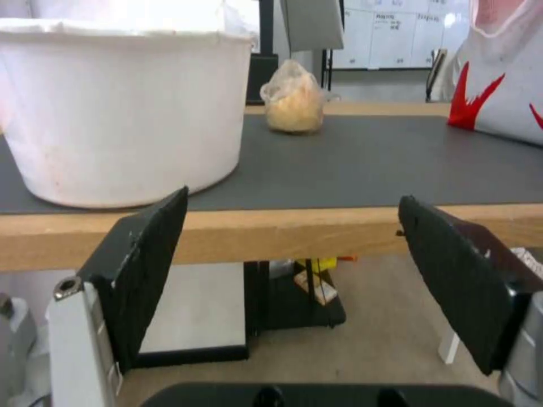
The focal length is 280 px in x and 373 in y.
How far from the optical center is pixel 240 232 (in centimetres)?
19.5

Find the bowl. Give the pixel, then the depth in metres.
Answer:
(121, 112), 0.176 metres

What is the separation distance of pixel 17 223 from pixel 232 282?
84.8cm

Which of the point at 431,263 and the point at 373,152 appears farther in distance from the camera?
the point at 373,152

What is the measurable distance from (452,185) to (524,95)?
0.768 ft

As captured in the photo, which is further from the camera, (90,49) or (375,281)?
(375,281)

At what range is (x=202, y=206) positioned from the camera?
0.215 m

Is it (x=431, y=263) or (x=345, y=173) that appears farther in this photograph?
(x=345, y=173)

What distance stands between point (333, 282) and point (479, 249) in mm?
1453

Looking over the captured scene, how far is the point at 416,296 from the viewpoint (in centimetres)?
140.9

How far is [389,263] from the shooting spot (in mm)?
1623

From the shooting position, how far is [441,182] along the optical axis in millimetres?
266

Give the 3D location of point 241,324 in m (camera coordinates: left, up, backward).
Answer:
(0.116, -0.348, -1.066)

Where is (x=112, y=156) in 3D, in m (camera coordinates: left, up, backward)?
(0.107, 0.024, -0.185)

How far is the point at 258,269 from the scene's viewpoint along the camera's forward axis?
1.145 m

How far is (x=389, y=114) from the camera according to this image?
0.608 m

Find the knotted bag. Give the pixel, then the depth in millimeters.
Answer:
(293,99), 394 millimeters

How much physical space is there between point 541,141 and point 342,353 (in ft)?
2.981

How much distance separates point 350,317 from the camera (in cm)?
127.2
